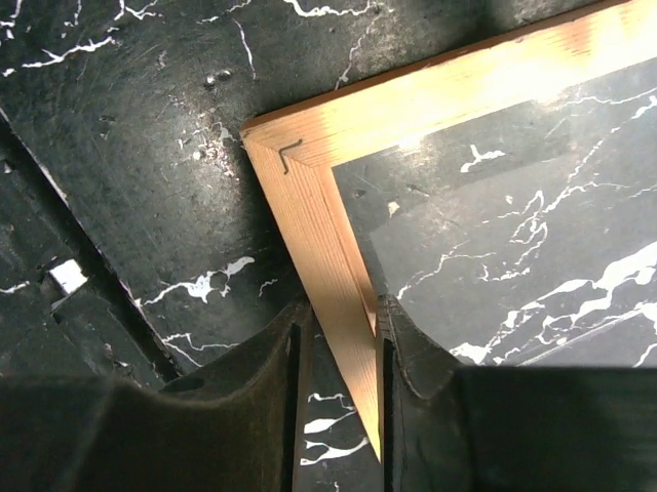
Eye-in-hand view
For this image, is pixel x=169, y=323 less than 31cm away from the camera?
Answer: Yes
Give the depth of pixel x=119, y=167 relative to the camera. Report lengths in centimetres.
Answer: 14.6cm
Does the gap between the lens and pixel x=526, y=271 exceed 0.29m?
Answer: No
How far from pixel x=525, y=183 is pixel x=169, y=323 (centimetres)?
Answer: 13.9cm
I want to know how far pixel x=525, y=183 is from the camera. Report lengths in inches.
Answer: 6.1in
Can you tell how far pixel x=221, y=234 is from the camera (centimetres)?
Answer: 15.6cm
